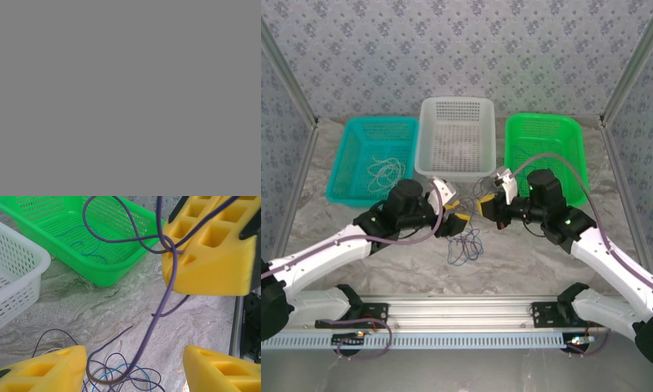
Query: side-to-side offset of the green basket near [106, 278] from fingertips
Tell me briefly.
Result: 56 mm to the left or so.
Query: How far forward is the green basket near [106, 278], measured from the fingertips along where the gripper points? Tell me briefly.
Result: Something like 235 mm.
